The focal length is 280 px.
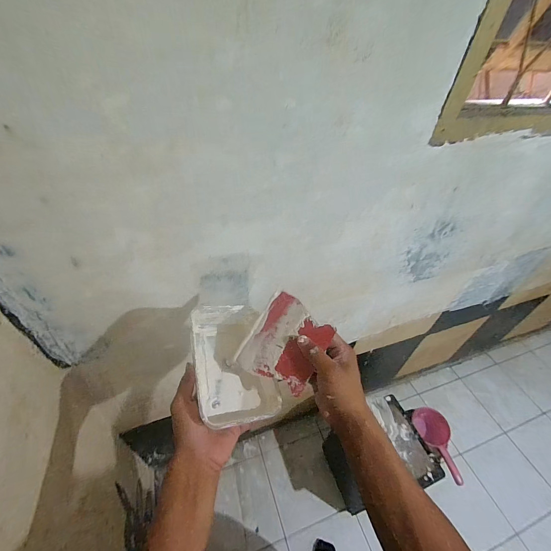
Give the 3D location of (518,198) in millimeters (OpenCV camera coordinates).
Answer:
(614, -194, 715)

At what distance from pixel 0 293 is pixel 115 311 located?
0.157 m

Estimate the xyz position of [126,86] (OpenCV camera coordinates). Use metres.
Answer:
(-0.162, -0.206, 0.309)

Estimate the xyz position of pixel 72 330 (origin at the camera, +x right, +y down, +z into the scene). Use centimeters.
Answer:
(-36.6, 9.9, 51.1)

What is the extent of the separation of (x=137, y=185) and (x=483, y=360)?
1870 mm

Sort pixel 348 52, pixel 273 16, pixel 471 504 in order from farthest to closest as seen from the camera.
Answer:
pixel 471 504
pixel 348 52
pixel 273 16

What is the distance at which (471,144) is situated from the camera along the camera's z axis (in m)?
0.539

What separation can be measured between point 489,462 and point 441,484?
0.230 metres

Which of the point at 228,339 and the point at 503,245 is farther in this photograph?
the point at 503,245

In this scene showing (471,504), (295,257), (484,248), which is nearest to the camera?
(295,257)

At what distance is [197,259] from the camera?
0.498m

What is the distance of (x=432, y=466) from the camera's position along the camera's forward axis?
36.80 inches

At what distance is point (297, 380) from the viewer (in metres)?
0.377

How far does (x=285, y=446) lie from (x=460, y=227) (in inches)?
43.81

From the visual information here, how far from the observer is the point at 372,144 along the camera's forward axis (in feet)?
1.548

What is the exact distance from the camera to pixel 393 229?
63.7cm

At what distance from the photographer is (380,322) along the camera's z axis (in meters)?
0.932

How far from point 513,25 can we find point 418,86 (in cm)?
50.9

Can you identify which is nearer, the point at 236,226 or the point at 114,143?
the point at 114,143

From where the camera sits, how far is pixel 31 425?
1.452 feet

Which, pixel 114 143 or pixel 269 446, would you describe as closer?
pixel 114 143

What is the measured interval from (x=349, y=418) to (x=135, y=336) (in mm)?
454

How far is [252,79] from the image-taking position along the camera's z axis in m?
0.346
